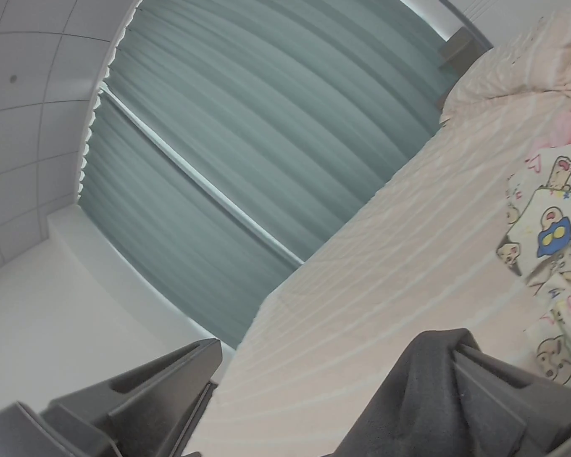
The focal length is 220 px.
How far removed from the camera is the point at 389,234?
60.2cm

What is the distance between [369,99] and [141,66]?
6.078 ft

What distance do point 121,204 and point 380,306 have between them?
8.358ft

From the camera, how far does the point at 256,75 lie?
1.251 metres

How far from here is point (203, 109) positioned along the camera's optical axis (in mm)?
1431

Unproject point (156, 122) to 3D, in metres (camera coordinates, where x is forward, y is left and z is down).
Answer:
(1.566, 1.072, -0.854)

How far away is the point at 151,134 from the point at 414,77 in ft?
6.510

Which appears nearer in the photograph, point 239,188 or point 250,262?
point 239,188

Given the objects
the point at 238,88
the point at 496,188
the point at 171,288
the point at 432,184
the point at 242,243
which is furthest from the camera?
the point at 171,288

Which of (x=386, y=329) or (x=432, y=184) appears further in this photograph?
(x=432, y=184)

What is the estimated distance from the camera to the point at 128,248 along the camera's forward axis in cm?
223.3

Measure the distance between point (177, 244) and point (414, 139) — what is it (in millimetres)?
2125

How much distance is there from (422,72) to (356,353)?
1.509m

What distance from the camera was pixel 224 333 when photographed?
2340 mm

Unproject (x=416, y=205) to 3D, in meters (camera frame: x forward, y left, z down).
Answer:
(0.567, -0.382, -0.068)

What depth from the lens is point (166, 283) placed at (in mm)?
2261

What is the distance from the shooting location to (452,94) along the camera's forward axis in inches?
26.63

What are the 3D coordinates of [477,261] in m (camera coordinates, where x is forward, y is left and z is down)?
(0.259, -0.298, 0.052)

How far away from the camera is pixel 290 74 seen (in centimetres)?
119.6

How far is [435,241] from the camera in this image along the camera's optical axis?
1.287 ft

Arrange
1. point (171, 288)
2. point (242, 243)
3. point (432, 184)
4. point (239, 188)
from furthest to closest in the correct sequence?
point (171, 288), point (242, 243), point (239, 188), point (432, 184)

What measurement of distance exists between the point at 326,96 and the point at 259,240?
113.0 cm

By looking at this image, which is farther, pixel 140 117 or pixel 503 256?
pixel 140 117
